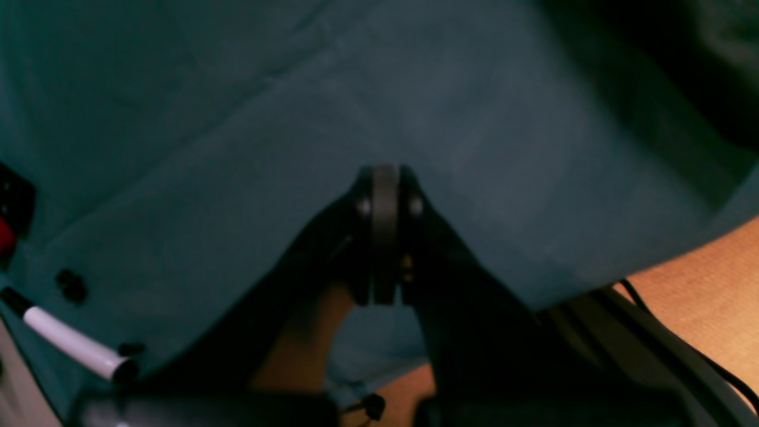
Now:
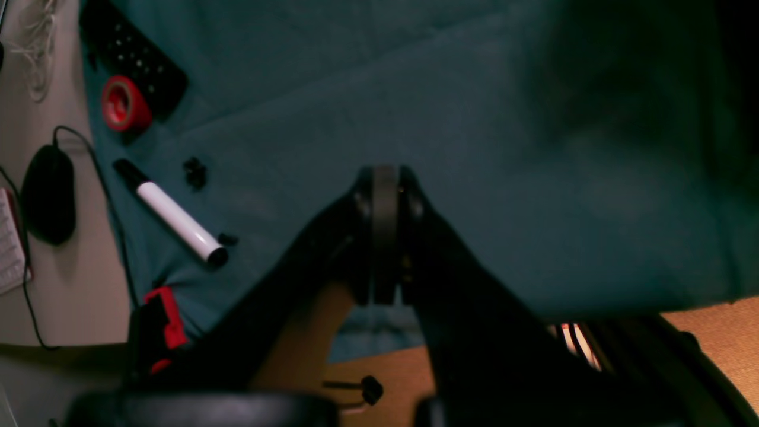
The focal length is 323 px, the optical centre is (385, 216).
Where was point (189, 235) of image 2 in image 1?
[85, 357]
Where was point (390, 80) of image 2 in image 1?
[245, 140]
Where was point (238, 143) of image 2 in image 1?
[109, 243]
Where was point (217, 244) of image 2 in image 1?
[120, 358]
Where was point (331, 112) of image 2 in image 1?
[195, 188]
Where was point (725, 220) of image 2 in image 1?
[599, 208]
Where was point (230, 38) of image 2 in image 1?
[63, 130]
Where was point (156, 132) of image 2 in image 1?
[23, 251]
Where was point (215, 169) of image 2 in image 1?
[92, 276]
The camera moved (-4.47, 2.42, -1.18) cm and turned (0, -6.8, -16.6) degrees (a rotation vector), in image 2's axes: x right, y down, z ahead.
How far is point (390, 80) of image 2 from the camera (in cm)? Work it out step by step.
Match in image 1: (245, 140)
Lens distortion: small
Without the rotation = (245, 140) rotated by (0, 6.8, 16.6) degrees = (314, 113)
Shift in x = 314 - 390 = -76 px
Pixels from centre = 314 - 385 = -71 px
Depth = (focal length · move right - pixels from centre · move ahead) / shift = (323 · (-4.47) - (-71) · (-1.18)) / (-76) = (-1443.81 - 83.78) / (-76) = -1527.59 / (-76) = 20.1 cm
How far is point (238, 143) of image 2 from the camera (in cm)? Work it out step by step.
Match in image 1: (109, 243)
Lens distortion: small
Without the rotation = (109, 243) rotated by (0, 6.8, 16.6) degrees = (172, 173)
Shift in x = 172 - 238 = -66 px
Pixels from centre = 172 - 385 = -213 px
Depth = (focal length · move right - pixels from centre · move ahead) / shift = (323 · (-4.47) - (-213) · (-1.18)) / (-66) = (-1443.81 - 251.34) / (-66) = -1695.15 / (-66) = 25.7 cm
